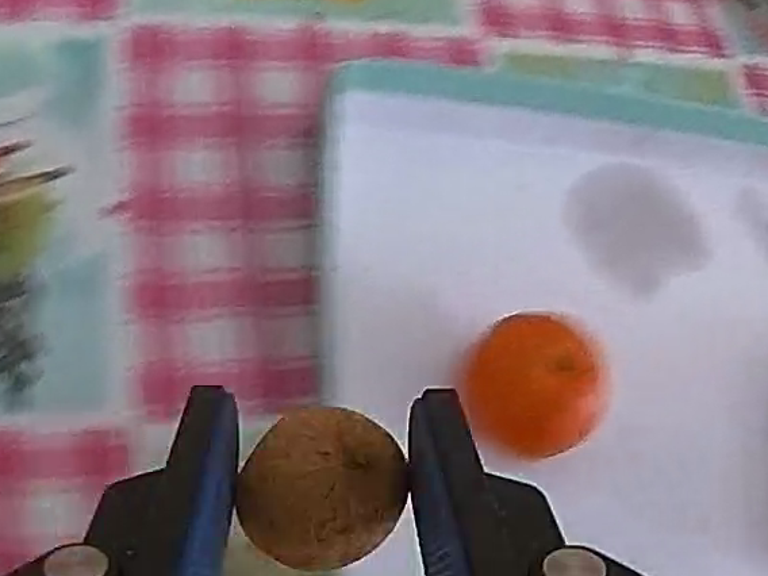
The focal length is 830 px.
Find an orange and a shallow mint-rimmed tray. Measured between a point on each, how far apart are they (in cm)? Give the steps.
Orange: at (536, 376), depth ≈ 19.8 cm
Shallow mint-rimmed tray: at (707, 237), depth ≈ 27.3 cm
Gap in the image plane ≈ 9.0 cm
Depth gap = 27.3 - 19.8 = 7.5 cm
Straight-line distance = √(gap in the image plane² + depth gap²) = √(9.0² + 7.5²) = 11.7 cm
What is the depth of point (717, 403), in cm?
24.2
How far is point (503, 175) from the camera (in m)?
0.26
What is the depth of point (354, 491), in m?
0.11
